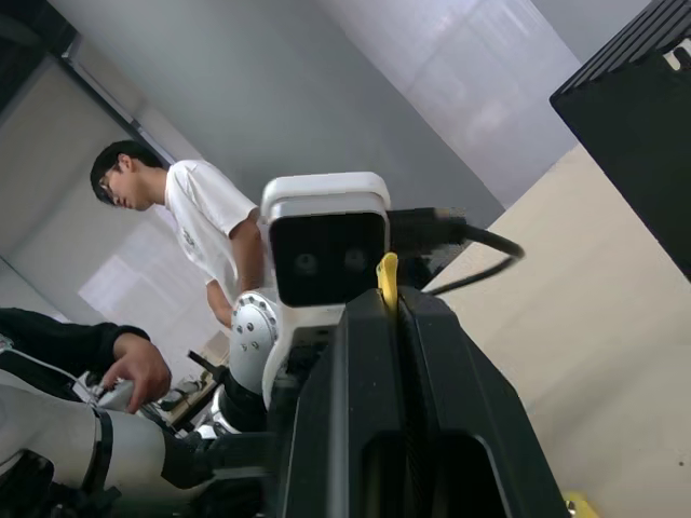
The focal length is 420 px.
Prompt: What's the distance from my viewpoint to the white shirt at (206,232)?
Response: Roughly 125.6 cm.

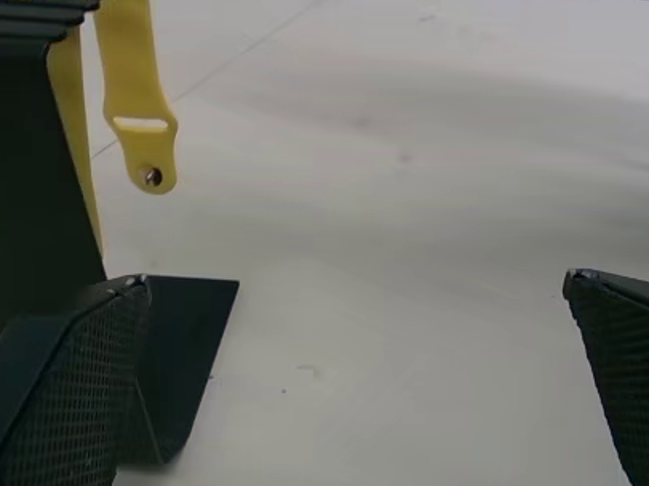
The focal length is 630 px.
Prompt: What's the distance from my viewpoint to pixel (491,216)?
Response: Roughly 36.4 cm.

